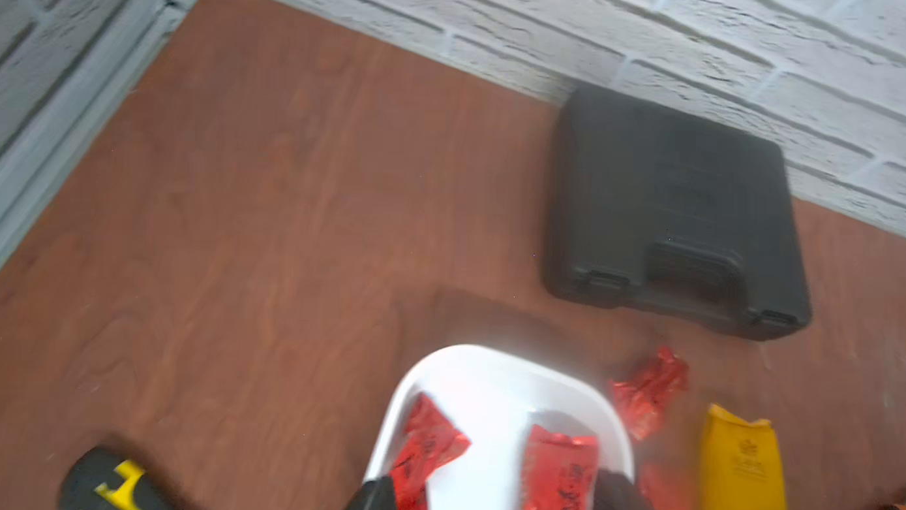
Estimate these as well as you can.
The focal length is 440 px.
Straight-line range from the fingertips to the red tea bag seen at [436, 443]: 9.1 inches.
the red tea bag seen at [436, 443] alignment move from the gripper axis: 1.7 inches to the left; 6.7 inches down.
